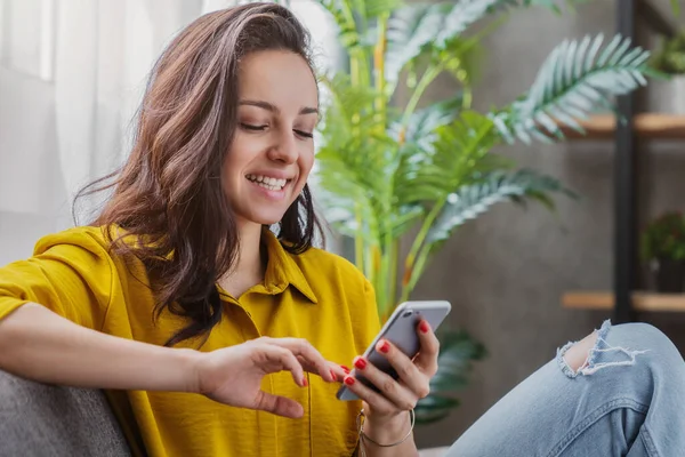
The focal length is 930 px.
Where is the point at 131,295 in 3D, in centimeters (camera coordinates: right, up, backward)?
(-27, -9, -119)

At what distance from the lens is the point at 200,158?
1.18m

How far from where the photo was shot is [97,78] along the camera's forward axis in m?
1.72

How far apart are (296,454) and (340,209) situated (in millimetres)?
1359

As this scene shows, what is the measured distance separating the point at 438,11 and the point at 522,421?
1611mm

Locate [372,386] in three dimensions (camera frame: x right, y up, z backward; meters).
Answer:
(0.04, -0.19, -1.13)

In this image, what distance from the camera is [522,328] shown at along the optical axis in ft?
10.3

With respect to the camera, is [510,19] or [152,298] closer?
[152,298]

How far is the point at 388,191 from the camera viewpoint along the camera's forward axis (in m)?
2.38

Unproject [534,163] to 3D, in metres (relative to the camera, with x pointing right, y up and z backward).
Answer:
(0.65, 0.22, -3.12)

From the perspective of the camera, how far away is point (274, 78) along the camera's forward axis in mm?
1233

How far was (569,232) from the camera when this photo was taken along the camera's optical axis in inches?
122

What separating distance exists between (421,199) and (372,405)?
138cm

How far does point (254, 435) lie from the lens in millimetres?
1214

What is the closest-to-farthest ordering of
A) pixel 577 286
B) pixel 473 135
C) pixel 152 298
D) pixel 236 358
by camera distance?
1. pixel 236 358
2. pixel 152 298
3. pixel 473 135
4. pixel 577 286

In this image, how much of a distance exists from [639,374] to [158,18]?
1.18 metres

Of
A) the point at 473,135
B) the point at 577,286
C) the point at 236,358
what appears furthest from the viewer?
the point at 577,286

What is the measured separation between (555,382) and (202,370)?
1.72 feet

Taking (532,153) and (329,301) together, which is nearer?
(329,301)

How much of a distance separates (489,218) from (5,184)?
1958 mm

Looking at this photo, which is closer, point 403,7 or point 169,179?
point 169,179

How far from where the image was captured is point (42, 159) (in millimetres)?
1585

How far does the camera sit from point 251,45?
49.0 inches
